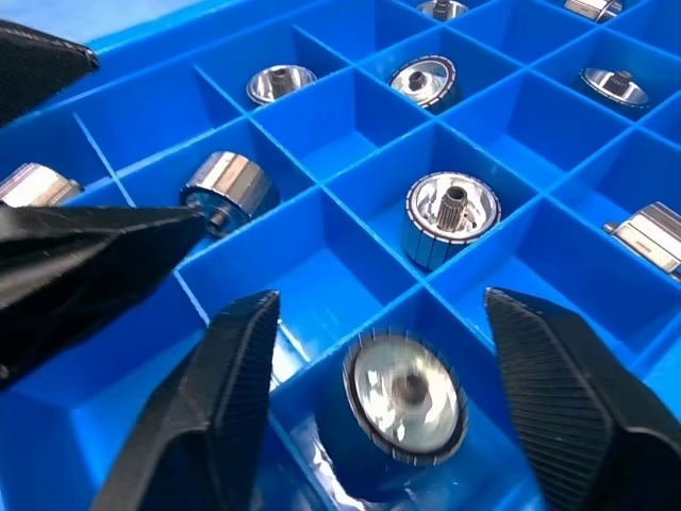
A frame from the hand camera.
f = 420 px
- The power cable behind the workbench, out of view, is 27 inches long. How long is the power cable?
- 27 inches
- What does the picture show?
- Black gripper fingers reach over a blue divided tray holding shiny, round metal parts in some of its compartments.
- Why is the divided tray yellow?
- The divided tray is blue, not yellow.
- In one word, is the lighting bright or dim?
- Bright
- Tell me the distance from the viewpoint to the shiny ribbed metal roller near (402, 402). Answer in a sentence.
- The camera is separated from the shiny ribbed metal roller near (402, 402) by 9.9 centimeters.
